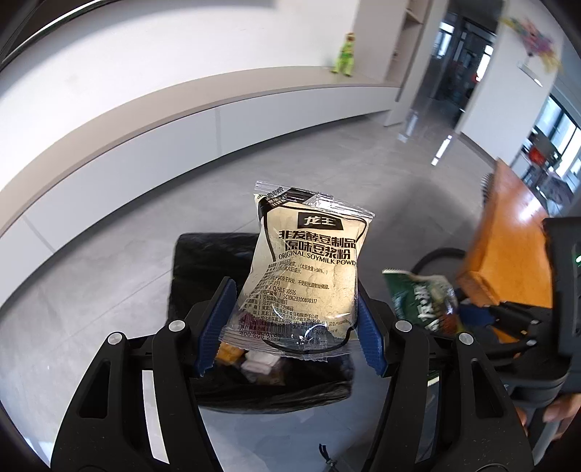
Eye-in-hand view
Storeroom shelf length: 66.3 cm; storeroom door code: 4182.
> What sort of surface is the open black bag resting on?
It is resting on a smooth, shiny grey floor.
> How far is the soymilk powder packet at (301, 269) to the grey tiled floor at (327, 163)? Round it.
0.96 meters
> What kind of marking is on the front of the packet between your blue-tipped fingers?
Chinese and English lettering
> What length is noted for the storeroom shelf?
66.3 cm
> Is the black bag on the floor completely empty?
No, there are items in it.
